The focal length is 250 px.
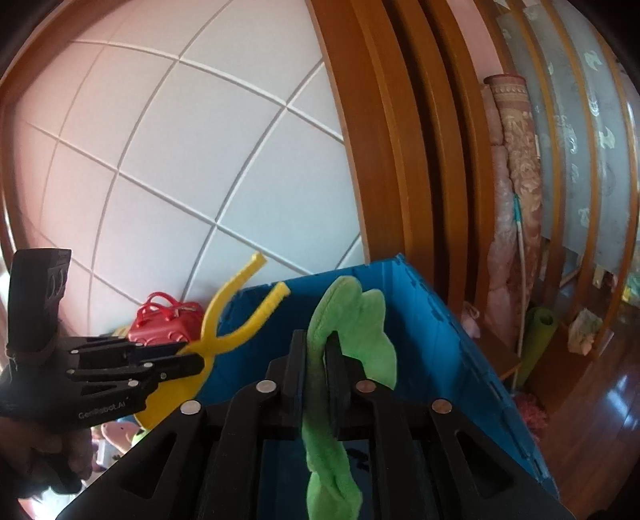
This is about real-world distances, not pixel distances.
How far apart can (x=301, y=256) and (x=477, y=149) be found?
0.682m

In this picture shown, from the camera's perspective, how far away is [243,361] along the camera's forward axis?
46.8 cm

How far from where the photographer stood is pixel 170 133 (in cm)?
57.6

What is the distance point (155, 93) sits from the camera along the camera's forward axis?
504 mm

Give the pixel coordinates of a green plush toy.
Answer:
(344, 344)

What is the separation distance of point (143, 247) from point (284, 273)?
51.3 cm

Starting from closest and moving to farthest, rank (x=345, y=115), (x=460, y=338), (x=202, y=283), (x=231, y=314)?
(x=460, y=338) → (x=231, y=314) → (x=345, y=115) → (x=202, y=283)

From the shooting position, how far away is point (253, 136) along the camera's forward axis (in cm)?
63.1

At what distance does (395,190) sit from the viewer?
644 mm

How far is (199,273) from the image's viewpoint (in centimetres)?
77.1

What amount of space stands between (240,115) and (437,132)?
1.877ft

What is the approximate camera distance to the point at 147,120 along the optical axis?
0.538 m

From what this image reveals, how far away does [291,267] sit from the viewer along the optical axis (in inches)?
32.04

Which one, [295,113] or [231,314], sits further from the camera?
[295,113]

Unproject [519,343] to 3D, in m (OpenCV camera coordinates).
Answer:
(0.960, 0.326, 0.832)

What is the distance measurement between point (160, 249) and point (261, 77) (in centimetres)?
64.1

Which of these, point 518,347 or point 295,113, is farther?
point 518,347

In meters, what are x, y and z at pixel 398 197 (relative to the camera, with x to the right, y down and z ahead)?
(0.238, -0.216, 0.654)
